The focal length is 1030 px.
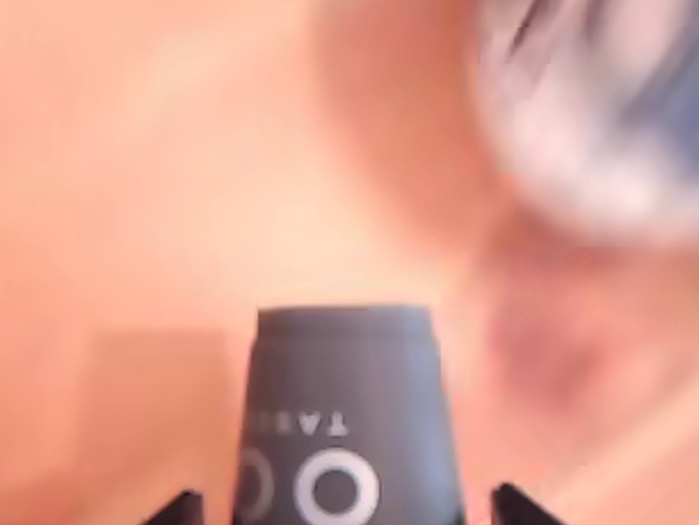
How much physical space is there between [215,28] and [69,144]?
0.113ft

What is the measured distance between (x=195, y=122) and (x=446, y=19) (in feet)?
0.174

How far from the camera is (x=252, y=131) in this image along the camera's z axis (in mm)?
192

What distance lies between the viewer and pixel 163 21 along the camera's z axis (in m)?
0.188

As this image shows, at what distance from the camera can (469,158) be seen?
20.3 cm

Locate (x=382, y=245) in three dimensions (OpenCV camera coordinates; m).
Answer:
(0.006, -0.003, 0.198)

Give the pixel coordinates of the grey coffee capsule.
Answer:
(339,478)

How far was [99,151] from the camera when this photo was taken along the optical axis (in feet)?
0.607

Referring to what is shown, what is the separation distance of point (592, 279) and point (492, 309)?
0.87 inches

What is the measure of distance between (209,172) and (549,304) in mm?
72

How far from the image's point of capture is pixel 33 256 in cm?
18.2

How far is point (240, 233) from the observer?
19.1cm

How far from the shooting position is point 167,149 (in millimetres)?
188

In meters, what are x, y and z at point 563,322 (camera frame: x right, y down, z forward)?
(0.042, 0.012, 0.208)

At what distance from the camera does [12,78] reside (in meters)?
0.181
